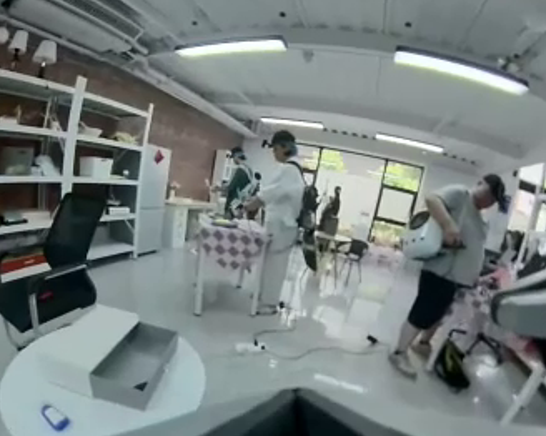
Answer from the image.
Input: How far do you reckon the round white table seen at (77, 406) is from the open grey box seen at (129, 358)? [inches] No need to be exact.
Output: My estimate is 8 in.
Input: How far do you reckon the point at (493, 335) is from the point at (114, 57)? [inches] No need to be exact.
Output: My estimate is 238 in.
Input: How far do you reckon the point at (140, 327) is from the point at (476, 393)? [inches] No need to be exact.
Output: My estimate is 100 in.
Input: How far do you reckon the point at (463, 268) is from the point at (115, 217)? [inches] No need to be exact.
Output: My estimate is 142 in.
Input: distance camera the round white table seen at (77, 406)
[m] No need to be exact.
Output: It's 0.38 m away.
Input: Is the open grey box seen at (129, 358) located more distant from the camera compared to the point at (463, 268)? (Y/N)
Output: N
